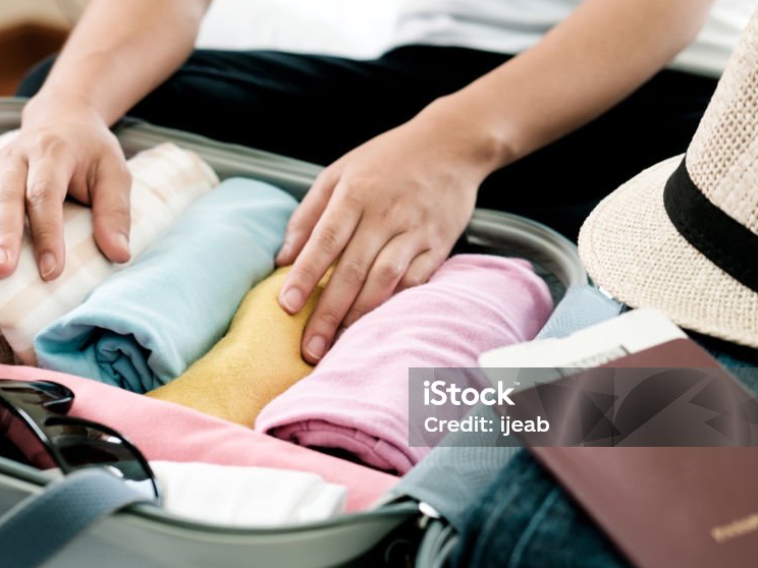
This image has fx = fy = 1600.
Query: the teal folded cloth seen at <172, 291>, width
Report lengths in centimetres. Digits only.
Result: 7.4
Query: Between the pink folded cloth seen at <185, 430> and the black sunglasses seen at <44, 427>, how far is it (centimetres)? Digits only.
Result: 9.0
Query: I need to know which of the black sunglasses and the teal folded cloth seen at <172, 291> is farther from the camera.
Result: teal folded cloth
